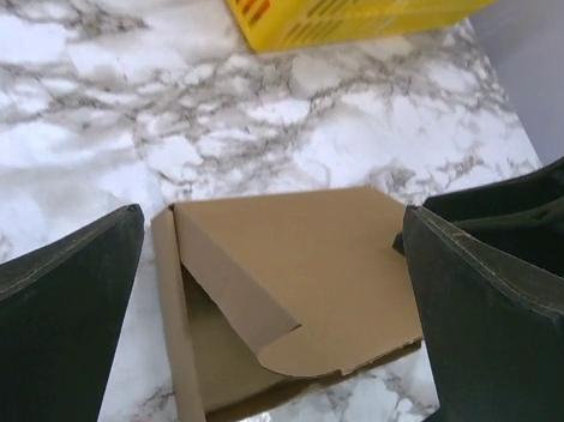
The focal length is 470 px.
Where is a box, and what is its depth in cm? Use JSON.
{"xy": [286, 294], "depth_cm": 22.0}
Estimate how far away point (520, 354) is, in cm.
7.5
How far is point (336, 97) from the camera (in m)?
0.494
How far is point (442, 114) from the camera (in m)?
0.596
